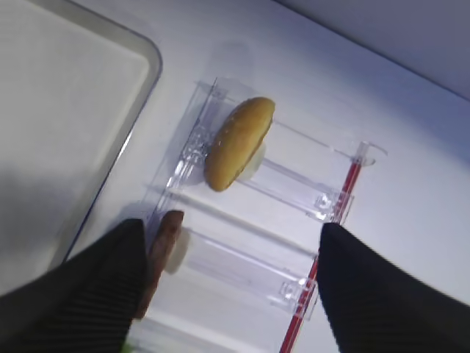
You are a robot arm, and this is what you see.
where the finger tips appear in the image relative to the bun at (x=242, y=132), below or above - below
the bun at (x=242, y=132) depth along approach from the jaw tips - 17 cm
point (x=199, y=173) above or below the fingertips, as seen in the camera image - above
